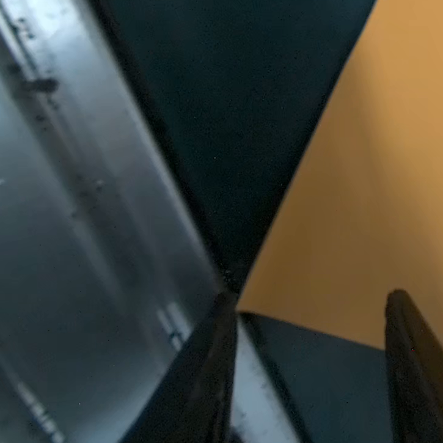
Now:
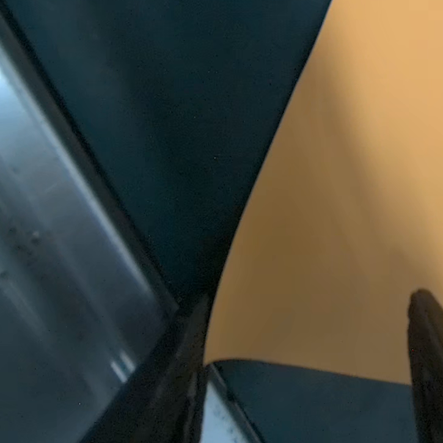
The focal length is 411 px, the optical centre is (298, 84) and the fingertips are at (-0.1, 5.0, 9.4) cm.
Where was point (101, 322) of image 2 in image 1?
[154, 269]
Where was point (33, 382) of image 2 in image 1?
[92, 319]
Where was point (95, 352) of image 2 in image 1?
[147, 302]
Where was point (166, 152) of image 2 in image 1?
[223, 116]
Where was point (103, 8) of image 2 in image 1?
out of view
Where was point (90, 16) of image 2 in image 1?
out of view
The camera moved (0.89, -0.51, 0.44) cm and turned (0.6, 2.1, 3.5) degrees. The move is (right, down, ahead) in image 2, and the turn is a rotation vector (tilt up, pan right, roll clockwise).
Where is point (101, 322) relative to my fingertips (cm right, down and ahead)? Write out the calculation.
In image 1: (154, 269)
Lens distortion: small
Without the rotation = (154, 269) rotated by (-0.6, -2.1, -3.5) degrees = (148, 286)
Disparity in x = 148 - 101 = 47 px
Pixels from centre = 148 - 298 = -150 px
Depth = (focal length * move right - pixels from centre * move ahead) / disparity = (411 * 0.89 - (-150) * 0.44) / 47 = (365.79 - (-66)) / 47 = 431.79 / 47 = 9.2 cm
Right of the camera ≈ -4.4 cm
Down from the camera ≈ 5.0 cm
From the fingertips = (right, down, depth) - fingertips = (-4.4, 5.0, 9.2) - (-0.1, 5.0, 9.4) = (-4.3, 0.0, -0.2) cm
Between the fingers? maybe
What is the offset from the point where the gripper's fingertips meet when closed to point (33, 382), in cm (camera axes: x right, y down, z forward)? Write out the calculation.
In image 1: (92, 319)
Lens distortion: small
Without the rotation = (92, 319) rotated by (-0.6, -2.1, -3.5) degrees = (87, 342)
Disparity in x = 87 - 33 = 54 px
Pixels from centre = 87 - 298 = -211 px
Depth = (focal length * move right - pixels from centre * move ahead) / disparity = (411 * 0.89 - (-211) * 0.44) / 54 = (365.79 - (-92.84)) / 54 = 458.63 / 54 = 8.5 cm
Right of the camera ≈ -5.5 cm
Down from the camera ≈ 5.8 cm
From the fingertips = (right, down, depth) - fingertips = (-5.5, 5.8, 8.5) - (-0.1, 5.0, 9.4) = (-5.4, 0.8, -0.9) cm
Between the fingers? no
